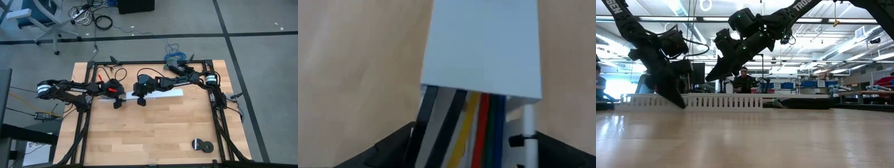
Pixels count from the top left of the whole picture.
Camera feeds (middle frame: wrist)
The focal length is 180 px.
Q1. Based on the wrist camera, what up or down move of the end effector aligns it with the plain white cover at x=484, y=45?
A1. up 1.9 inches

